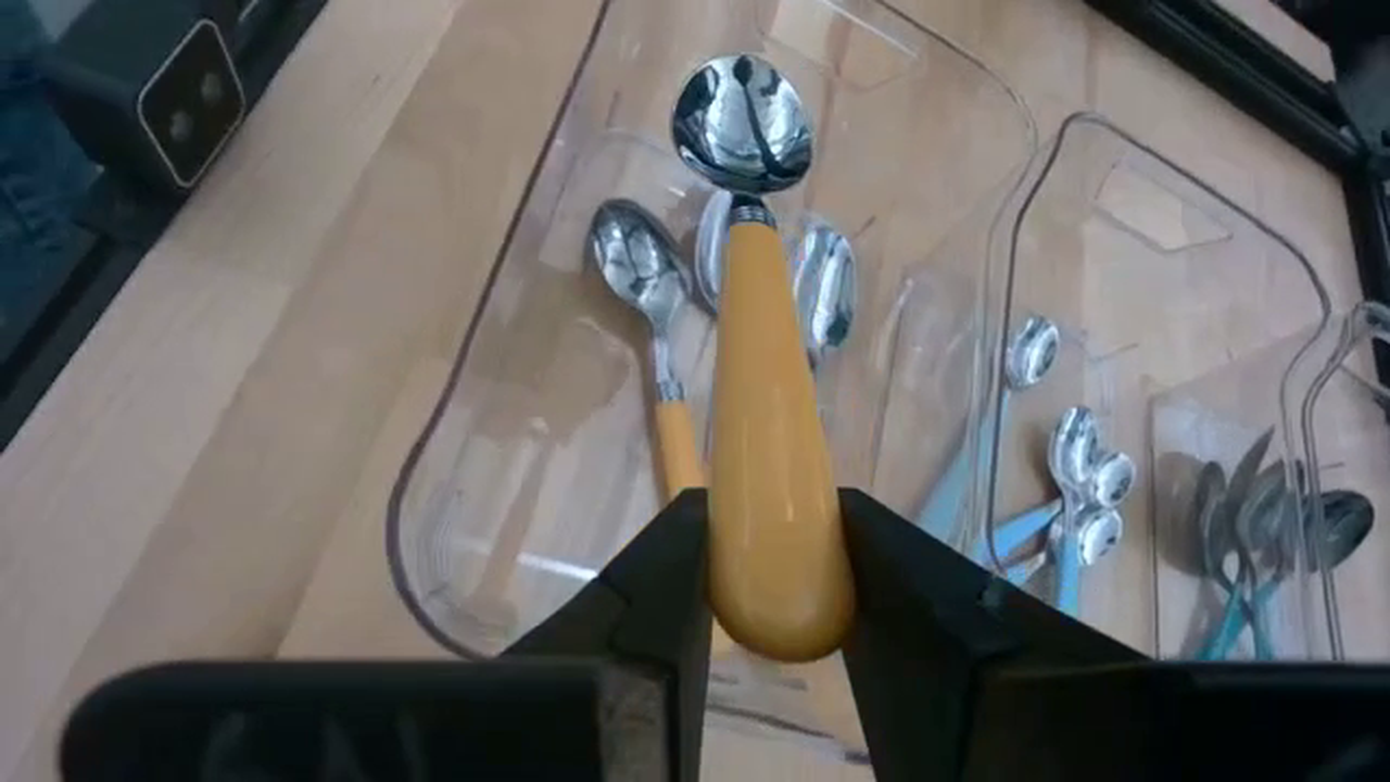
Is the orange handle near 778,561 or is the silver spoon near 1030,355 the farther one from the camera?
The silver spoon.
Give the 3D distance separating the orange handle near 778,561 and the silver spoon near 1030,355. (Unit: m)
0.322 metres.
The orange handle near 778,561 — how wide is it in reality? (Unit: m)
0.016 metres.
